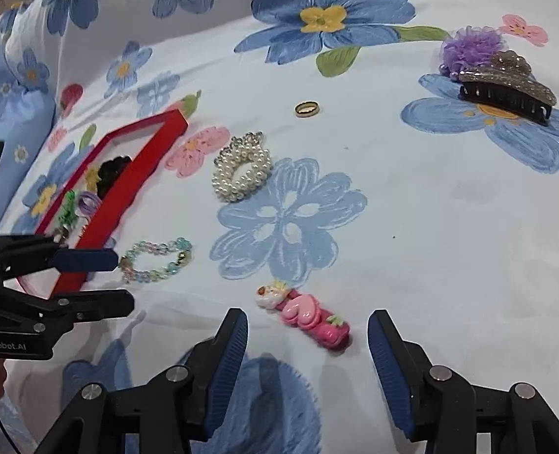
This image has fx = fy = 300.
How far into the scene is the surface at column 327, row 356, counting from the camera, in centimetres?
13.7 centimetres

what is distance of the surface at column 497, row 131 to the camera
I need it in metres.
0.182 metres

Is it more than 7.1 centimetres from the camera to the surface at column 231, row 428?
yep

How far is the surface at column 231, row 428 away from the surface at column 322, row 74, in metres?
0.335 metres

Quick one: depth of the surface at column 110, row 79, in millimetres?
554 millimetres

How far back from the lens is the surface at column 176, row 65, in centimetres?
48.5 centimetres

